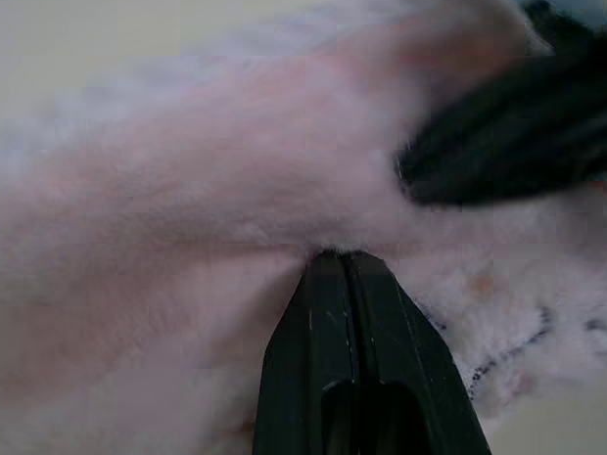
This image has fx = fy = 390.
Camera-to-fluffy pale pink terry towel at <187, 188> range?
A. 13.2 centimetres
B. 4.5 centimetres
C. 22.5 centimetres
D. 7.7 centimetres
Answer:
D
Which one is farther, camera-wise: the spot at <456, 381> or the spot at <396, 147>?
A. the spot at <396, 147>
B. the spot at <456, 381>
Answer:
A
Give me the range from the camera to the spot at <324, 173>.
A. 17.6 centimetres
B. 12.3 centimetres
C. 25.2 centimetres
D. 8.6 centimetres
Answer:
D
